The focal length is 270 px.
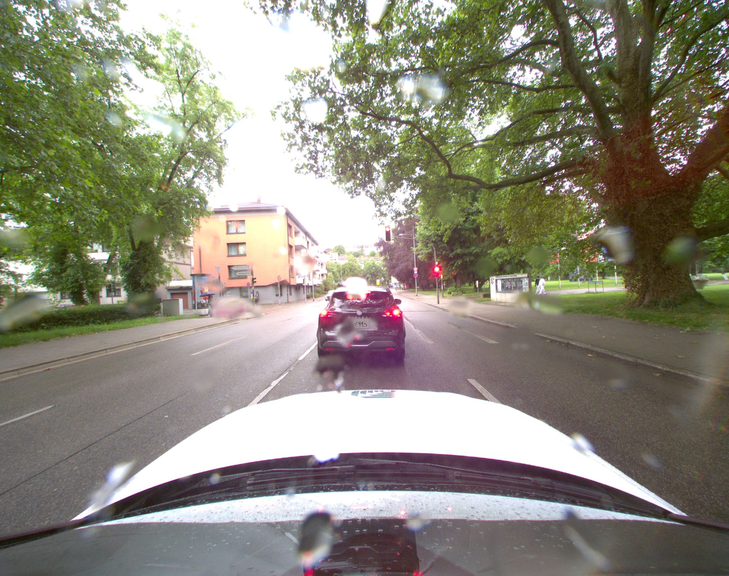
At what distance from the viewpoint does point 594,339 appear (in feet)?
22.0

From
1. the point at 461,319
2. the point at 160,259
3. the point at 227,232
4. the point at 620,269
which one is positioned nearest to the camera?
the point at 620,269

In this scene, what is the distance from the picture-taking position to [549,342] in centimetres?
735

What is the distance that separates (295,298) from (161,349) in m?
31.8

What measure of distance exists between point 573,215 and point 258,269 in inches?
1267

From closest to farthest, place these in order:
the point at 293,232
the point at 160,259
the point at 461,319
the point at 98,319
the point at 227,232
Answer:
the point at 461,319, the point at 98,319, the point at 160,259, the point at 227,232, the point at 293,232

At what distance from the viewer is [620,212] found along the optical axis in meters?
9.01

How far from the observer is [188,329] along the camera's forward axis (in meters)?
11.9

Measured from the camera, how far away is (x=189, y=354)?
7.26m

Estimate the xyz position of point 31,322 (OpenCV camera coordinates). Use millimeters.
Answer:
(-14619, 1546, 11778)

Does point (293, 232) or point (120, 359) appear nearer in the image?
point (120, 359)

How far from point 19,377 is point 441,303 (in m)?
22.1

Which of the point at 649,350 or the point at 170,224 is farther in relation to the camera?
the point at 170,224

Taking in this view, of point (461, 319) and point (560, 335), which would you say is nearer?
point (560, 335)

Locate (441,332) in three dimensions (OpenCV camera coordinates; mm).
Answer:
(2429, 1532, 9186)

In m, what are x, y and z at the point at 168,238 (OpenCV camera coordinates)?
(-12.44, -2.91, 16.85)

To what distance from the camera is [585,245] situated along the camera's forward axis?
17.2 meters

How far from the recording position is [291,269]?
38568 mm

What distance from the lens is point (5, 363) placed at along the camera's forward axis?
6.65 m

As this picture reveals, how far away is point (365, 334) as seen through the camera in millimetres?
5211

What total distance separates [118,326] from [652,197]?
876 inches

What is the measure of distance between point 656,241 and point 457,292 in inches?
814

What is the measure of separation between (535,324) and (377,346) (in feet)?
22.6
